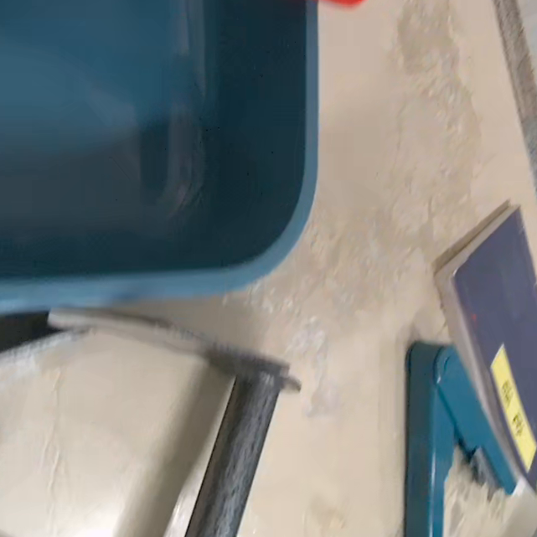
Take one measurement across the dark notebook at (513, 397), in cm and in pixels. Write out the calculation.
Real span ≈ 19.4 cm
Edges: (478, 237), (534, 488)
Apparent span = √((534 - 478)² + (488 - 237)²) = 257 px
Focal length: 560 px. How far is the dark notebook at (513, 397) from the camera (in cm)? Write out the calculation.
Depth = focal length × real span / apparent span = 560 × 19.4 / 257 = 42.3 cm
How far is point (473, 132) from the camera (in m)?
0.443
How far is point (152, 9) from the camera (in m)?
0.260
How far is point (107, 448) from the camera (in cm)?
24.3
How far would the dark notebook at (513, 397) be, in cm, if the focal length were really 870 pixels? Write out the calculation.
Depth = focal length × real span / apparent span = 870 × 19.4 / 257 = 65.7 cm
